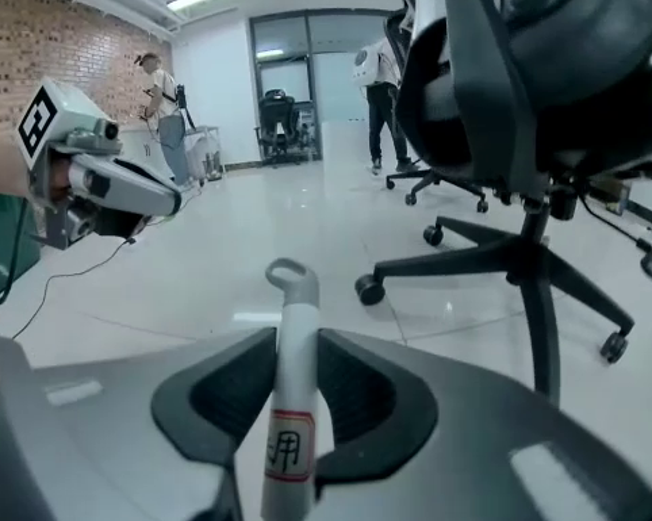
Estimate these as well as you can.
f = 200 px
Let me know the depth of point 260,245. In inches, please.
28.7 in
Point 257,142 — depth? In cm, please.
271.3 cm
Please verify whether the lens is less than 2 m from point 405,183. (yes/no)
yes
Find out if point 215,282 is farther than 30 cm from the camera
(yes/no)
yes
